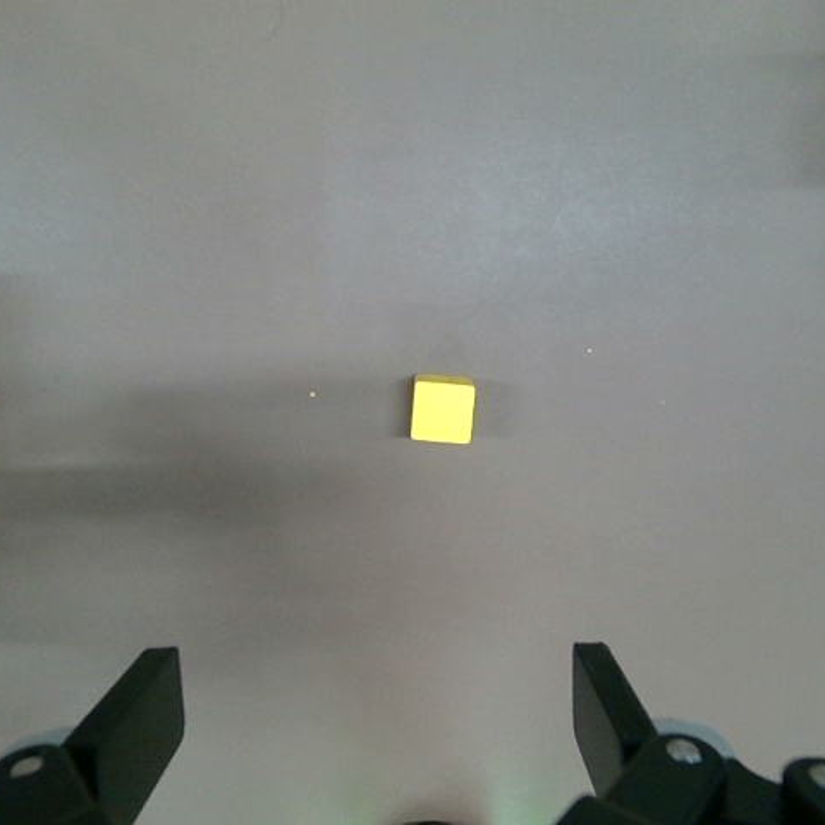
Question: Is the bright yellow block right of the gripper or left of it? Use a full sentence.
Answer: In this image, the bright yellow block sits on the gripper's right.

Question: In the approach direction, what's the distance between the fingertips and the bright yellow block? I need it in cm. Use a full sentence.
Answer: Counting only the direction the gripper points, the bright yellow block is ahead of the jaw tips by 38.4 cm.

